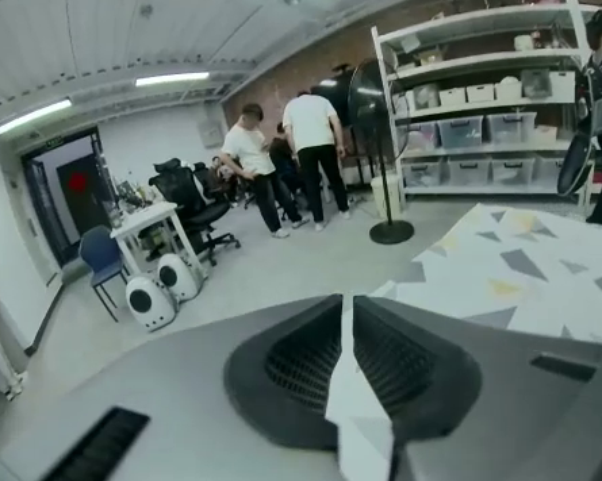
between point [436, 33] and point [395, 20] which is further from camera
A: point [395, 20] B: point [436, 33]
A
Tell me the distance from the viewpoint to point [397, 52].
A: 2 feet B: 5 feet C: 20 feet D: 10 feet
B
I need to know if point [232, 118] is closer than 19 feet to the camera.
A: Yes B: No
A
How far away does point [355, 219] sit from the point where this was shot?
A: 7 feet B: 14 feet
A
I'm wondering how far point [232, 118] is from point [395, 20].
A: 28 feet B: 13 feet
B
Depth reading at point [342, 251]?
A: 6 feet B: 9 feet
A
